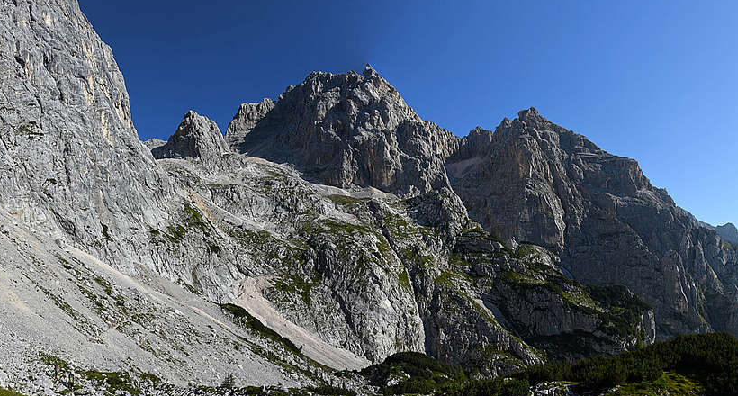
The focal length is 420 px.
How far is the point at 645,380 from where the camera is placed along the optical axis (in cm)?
3590

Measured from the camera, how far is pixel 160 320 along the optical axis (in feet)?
234

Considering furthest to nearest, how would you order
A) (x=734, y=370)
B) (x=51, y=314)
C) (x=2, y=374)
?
(x=51, y=314) → (x=734, y=370) → (x=2, y=374)

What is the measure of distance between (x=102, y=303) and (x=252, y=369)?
88.5 feet

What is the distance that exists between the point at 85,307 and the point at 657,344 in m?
70.3

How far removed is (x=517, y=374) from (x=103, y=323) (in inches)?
2127

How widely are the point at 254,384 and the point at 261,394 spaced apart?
3102 cm

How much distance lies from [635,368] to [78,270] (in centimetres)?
8014

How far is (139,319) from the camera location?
67425 mm

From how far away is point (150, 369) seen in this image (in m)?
51.7

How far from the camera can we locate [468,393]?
128 feet

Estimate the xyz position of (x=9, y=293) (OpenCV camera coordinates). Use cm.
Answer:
(-4283, 1136, 4822)

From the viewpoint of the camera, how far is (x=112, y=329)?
57544mm

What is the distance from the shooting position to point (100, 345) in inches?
1954

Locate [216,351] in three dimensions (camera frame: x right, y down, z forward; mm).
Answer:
(-26764, 26688, 72780)

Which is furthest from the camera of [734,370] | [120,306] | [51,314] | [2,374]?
[120,306]

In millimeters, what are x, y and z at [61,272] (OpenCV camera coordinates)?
(-49250, 11823, 65265)

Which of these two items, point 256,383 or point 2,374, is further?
point 256,383

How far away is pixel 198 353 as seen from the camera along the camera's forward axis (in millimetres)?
67574

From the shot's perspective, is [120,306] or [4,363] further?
[120,306]

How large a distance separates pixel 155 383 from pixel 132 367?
5.30 m

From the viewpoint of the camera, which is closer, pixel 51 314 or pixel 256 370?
pixel 51 314

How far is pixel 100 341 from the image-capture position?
50896 millimetres
